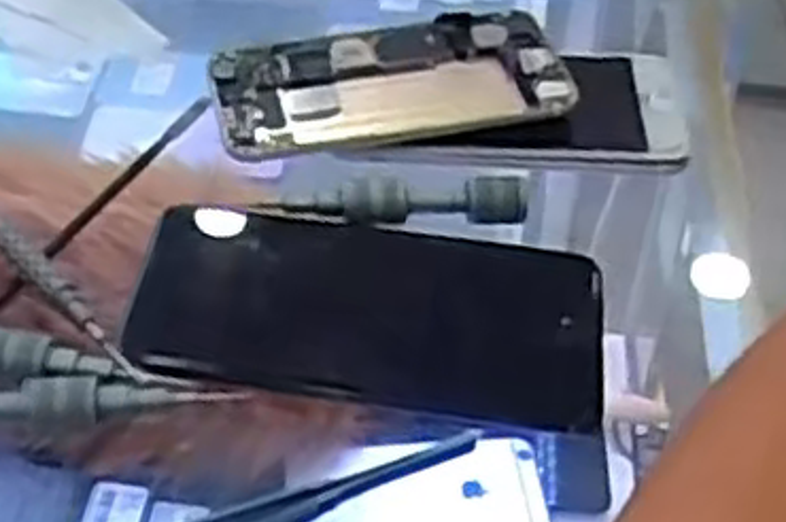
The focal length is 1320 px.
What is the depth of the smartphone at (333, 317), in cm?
44.5
